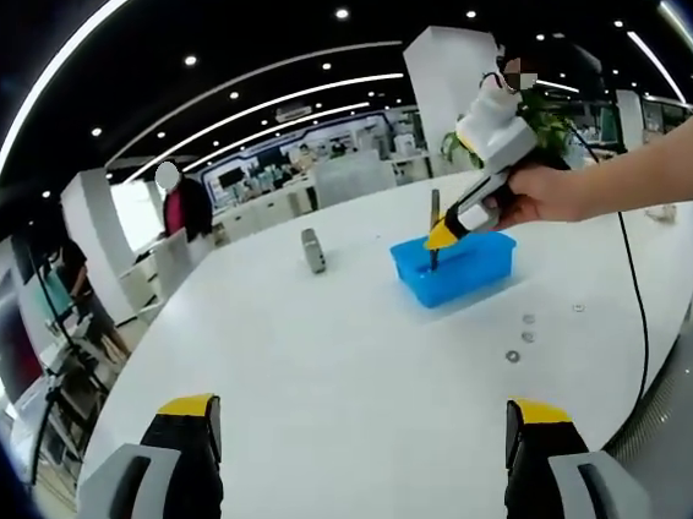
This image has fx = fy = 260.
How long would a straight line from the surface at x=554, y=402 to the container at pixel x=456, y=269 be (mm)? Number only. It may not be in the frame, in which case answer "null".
206
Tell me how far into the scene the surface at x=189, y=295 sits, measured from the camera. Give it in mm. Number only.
674
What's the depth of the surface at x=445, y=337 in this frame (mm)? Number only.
277
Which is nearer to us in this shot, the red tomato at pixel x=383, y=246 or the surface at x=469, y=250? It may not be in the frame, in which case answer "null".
null
